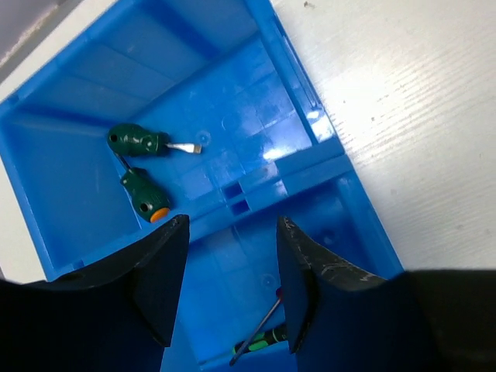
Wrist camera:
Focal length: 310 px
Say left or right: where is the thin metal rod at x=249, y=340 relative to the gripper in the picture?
Right.

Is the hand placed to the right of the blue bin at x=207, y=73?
Yep.

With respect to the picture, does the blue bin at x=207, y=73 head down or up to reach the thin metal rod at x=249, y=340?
Down.

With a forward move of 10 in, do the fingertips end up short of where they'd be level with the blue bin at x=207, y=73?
Nope.

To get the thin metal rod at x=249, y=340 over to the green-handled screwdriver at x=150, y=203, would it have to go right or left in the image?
Left.

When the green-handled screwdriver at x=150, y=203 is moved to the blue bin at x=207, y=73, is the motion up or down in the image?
Up.

